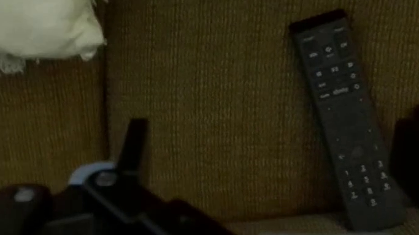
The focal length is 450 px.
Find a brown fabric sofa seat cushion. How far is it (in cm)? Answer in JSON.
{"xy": [211, 20], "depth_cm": 38.0}
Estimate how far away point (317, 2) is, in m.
0.366
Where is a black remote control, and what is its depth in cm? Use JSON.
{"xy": [343, 117], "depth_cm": 35.9}
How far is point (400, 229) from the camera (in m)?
0.355
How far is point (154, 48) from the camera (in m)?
0.396
